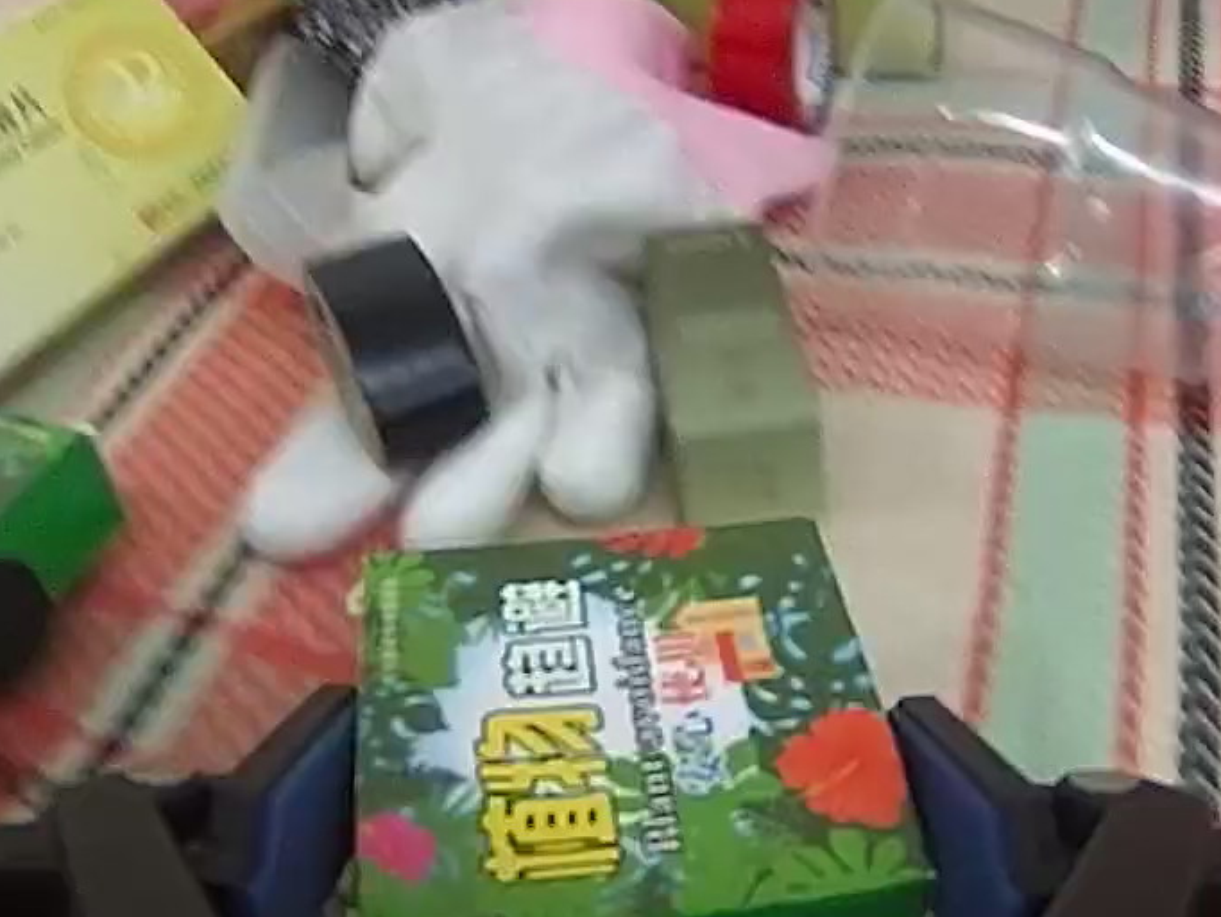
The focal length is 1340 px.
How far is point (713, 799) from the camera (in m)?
0.12
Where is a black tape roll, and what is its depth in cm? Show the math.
Location: (405, 368)
Edges: (363, 247), (438, 456)
Apparent span = sqrt((438 - 363)**2 + (456 - 247)**2) = 222 px
Actual span ~ 3.8 cm
Distance = focal length * actual span / apparent span = 1340 * 3.8 / 222 = 22.9 cm
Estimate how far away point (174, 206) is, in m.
0.29
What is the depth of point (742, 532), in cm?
15.6
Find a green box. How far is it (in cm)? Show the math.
Location: (634, 787)
Edges: (359, 799), (896, 753)
Apparent span = sqrt((896 - 359)**2 + (799 - 753)**2) = 539 px
Actual span ~ 5.4 cm
Distance = focal length * actual span / apparent span = 1340 * 5.4 / 539 = 13.4 cm
